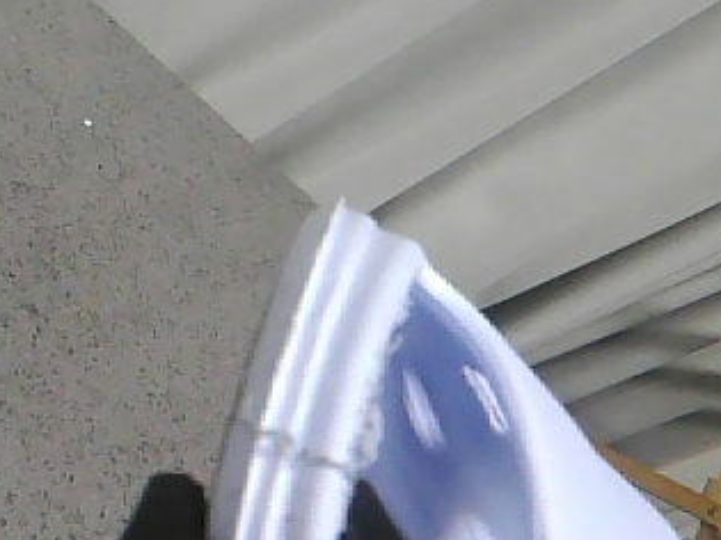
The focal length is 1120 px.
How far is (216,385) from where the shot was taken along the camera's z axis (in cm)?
57.4

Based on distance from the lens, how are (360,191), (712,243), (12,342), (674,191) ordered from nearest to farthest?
1. (12,342)
2. (360,191)
3. (674,191)
4. (712,243)

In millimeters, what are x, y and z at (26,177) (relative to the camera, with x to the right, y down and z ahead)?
(-150, -41, 494)

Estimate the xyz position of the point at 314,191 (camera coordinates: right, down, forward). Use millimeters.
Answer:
(-33, -57, 808)

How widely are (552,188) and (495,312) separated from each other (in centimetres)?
21.2

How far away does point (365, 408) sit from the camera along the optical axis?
0.367 ft

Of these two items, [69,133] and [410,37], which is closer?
[69,133]

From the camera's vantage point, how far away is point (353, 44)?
696mm

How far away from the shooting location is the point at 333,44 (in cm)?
69.3

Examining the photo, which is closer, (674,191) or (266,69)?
(266,69)

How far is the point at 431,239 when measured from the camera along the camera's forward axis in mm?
901

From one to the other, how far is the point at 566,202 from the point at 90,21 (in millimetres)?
425

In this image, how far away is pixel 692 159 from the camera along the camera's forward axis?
2.907 ft

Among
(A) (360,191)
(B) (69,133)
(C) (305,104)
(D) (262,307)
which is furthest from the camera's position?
(A) (360,191)

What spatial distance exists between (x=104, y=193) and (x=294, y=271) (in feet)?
1.477

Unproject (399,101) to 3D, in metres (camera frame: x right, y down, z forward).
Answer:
(0.026, -0.115, 0.773)

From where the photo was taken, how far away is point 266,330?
113 millimetres

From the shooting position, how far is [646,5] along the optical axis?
0.728 metres

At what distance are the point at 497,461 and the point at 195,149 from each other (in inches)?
21.58

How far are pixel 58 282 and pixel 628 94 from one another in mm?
491

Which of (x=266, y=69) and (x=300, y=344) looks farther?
(x=266, y=69)

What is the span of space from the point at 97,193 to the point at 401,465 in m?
0.420

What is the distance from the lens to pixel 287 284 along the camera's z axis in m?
0.117
